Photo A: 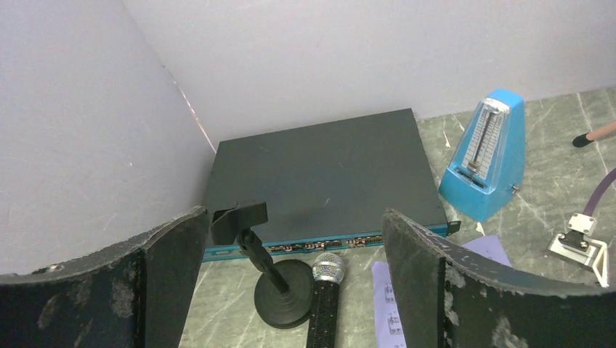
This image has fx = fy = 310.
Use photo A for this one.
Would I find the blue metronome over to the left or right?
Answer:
right
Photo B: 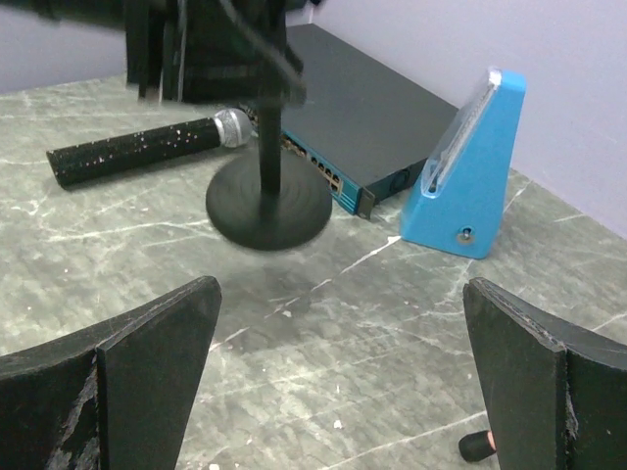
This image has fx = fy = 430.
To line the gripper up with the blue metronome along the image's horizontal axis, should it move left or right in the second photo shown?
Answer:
right
